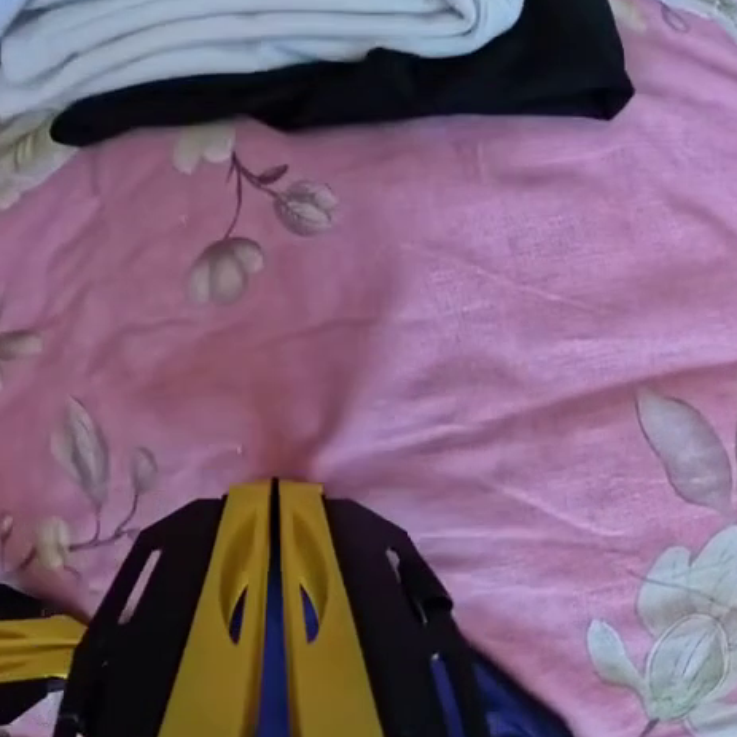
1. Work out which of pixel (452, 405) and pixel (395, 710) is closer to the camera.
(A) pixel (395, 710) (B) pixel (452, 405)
A
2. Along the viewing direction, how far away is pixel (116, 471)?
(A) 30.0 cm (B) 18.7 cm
B
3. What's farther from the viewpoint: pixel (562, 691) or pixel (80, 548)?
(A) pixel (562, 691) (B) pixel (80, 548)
B
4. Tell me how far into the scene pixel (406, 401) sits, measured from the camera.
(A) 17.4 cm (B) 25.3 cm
A
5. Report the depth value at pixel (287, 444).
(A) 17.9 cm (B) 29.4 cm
A
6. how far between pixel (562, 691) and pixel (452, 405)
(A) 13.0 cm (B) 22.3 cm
A
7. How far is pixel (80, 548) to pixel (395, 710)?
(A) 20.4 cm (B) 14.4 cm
A
